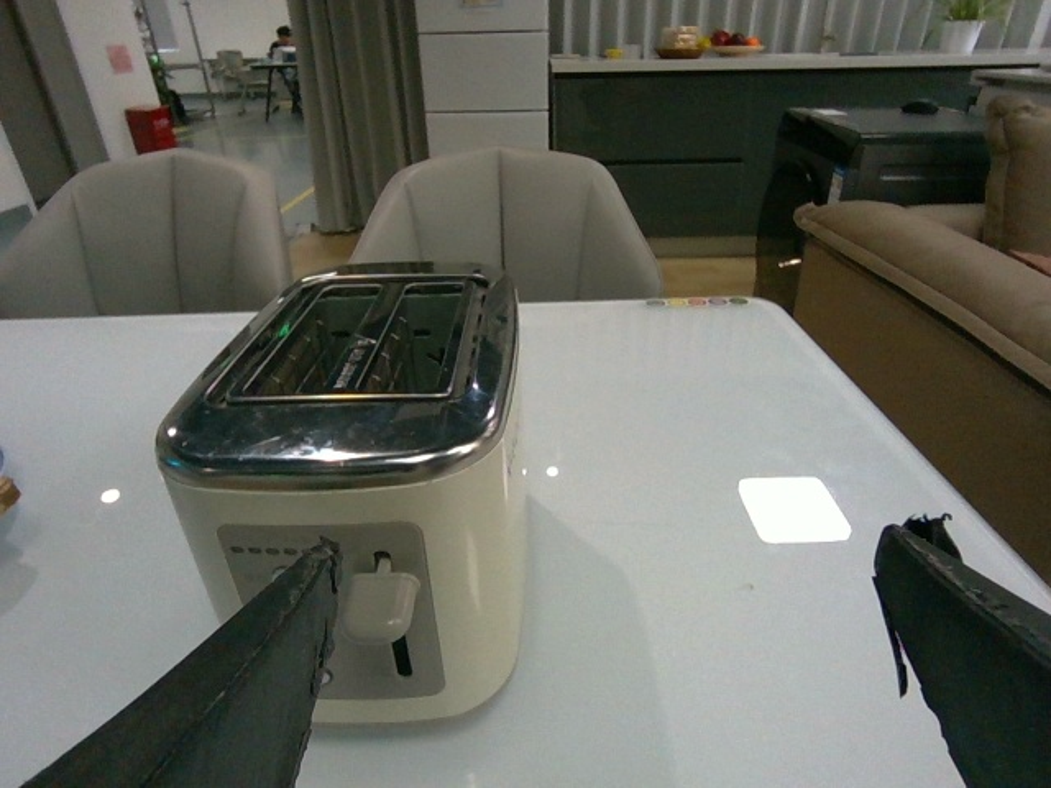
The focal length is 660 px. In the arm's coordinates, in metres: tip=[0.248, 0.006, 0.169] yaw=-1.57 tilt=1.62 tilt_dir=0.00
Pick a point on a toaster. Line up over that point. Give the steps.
Toaster: at (353, 494)
Where the gripper would land: below the picture
Error right in the picture ≈ -0.078 m
Error up in the picture ≈ 0.128 m
Picture right, in the arm's axes = (cos(yaw), sin(yaw)) = (cos(-1.57), sin(-1.57)) = (0.001, -1.000)
Picture up, in the arm's axes = (-sin(yaw), cos(yaw)) = (1.000, 0.001)
Move = error right × picture right + error up × picture up = -0.078 × (0.001, -1.000) + 0.128 × (1.000, 0.001) = (0.128, 0.078) m
Goal = tip + move = (0.248, 0.006) + (0.128, 0.078) = (0.376, 0.084) m
Length of the move = √(0.128² + 0.078²) = 0.150 m
Lined up to begin with (within 0.02 m)? 0.150 ≥ 0.02, so no
